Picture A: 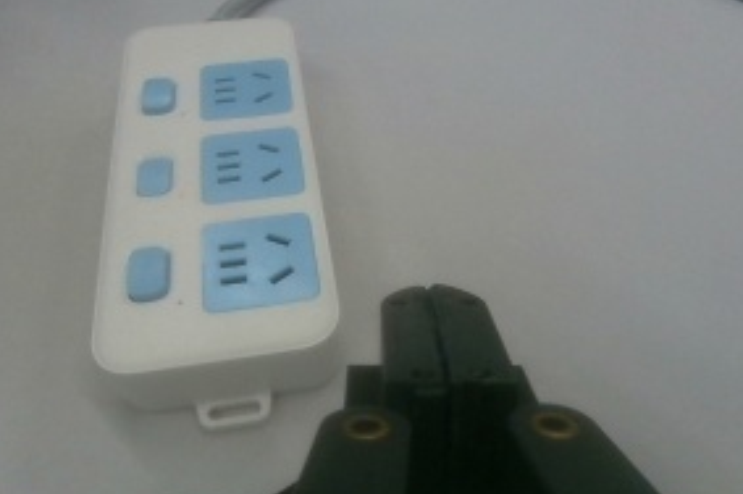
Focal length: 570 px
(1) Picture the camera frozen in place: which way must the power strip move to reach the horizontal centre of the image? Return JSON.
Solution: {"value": "right"}
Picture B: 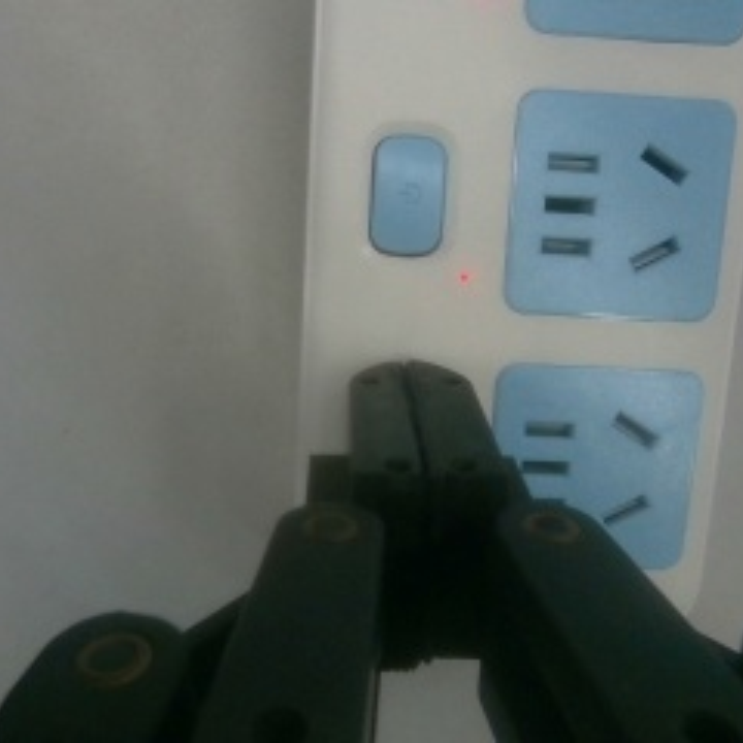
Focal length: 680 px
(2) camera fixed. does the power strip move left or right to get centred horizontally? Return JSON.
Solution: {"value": "left"}
